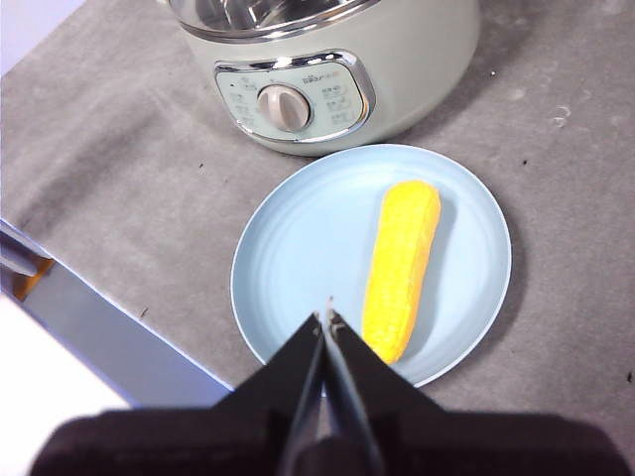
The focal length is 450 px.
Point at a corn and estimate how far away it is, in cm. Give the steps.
Position in the image: (411, 207)
Opposite edges: (371, 265), (422, 275)
Apparent size = sqrt((422 - 371)^2 + (275 - 265)^2) = 52 px
Actual size ≈ 3.4 cm
Depth = focal length * actual size / apparent size = 450 * 3.4 / 52 = 29.4 cm
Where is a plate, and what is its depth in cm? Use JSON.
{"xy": [305, 245], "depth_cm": 36.0}
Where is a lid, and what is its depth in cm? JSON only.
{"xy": [196, 17], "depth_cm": 35.4}
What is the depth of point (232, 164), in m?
0.441
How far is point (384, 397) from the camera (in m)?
0.084
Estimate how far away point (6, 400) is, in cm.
38.9
